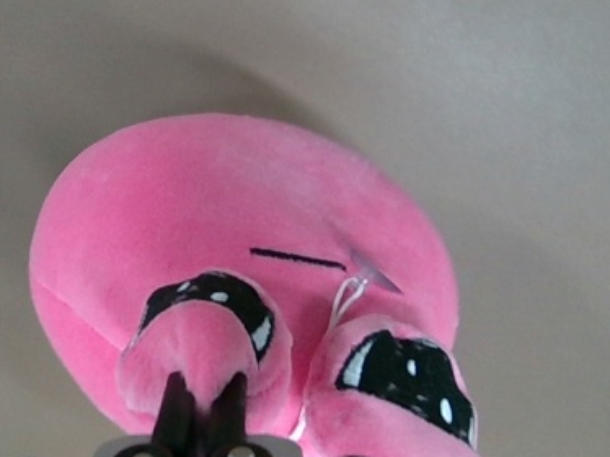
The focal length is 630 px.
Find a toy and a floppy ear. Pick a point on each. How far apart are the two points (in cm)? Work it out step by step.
Toy: pixel (209, 247), depth ≈ 21.1 cm
Floppy ear: pixel (384, 399), depth ≈ 17.0 cm
Offset across the image ≈ 6.2 cm
Depth offset = 21.1 - 17.0 = 4.1 cm
Total distance = √(offset across the image² + depth offset²) = √(6.2² + 4.1²) = 7.4 cm
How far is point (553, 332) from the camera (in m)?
0.452
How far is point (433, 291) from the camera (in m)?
0.299
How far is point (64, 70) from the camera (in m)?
0.468
